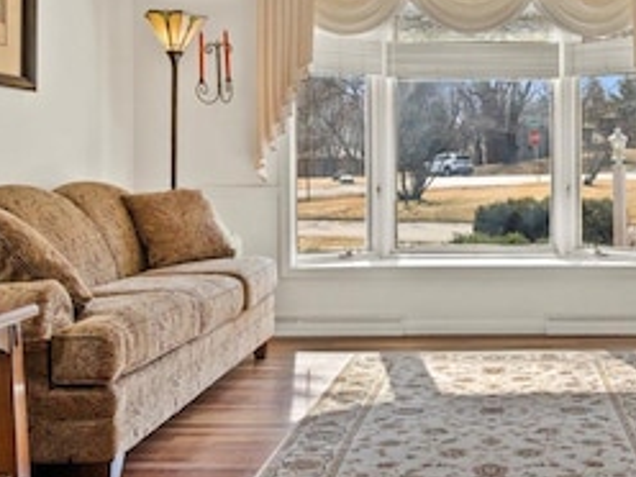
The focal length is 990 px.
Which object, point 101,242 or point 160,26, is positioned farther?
point 160,26

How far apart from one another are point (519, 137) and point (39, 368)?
3514 mm

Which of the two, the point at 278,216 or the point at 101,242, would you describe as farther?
the point at 278,216

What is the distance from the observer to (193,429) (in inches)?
164

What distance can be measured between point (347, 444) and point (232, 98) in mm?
2852

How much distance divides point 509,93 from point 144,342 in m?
3.22

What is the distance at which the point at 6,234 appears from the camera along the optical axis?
3558mm

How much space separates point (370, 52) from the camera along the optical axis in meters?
6.00

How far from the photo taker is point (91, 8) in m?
5.69

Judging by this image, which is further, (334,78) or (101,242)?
(334,78)

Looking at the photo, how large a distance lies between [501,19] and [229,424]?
2857 mm

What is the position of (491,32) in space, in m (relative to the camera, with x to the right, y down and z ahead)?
(1.04, -1.25, 5.84)

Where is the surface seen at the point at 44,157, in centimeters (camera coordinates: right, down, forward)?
(-132, -41, 520)

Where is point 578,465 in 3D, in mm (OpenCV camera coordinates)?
(897, 787, 3359)

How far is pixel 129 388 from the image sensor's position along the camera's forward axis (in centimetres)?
352

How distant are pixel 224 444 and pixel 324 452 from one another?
0.43 m

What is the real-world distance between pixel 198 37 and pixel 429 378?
2.54 meters

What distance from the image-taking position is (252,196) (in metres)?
6.10

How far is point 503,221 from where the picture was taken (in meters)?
6.11

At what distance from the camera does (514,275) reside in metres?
5.85

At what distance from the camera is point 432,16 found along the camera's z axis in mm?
5737
